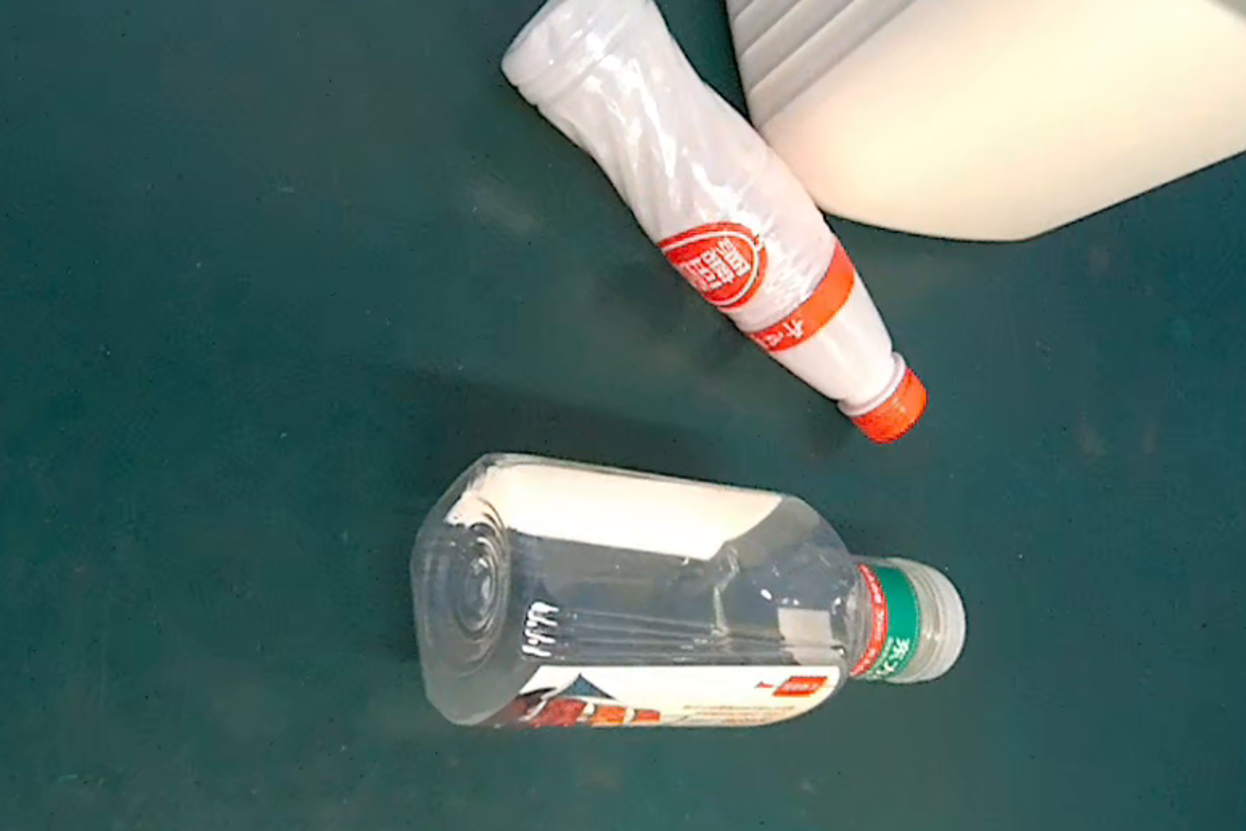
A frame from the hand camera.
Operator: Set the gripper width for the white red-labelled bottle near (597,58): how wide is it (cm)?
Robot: 5.2cm
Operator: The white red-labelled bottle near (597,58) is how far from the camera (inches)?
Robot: 14.0in
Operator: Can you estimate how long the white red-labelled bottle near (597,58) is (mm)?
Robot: 204mm
